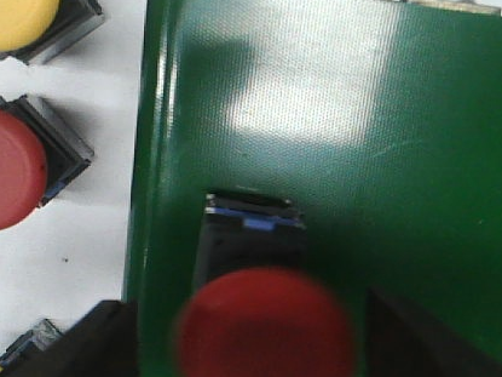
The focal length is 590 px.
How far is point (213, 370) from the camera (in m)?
0.140
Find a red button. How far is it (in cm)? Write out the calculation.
Position in the image: (264, 341)
Endpoints: (177, 350), (353, 350)
Size in pixels = 353 - 177 = 176 px
True size ~ 4.3 cm
Distance from the camera = focal length * true size / size in pixels = 590 * 4.3 / 176 = 14.4 cm
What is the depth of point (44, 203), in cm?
24.2
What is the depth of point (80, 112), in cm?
25.4
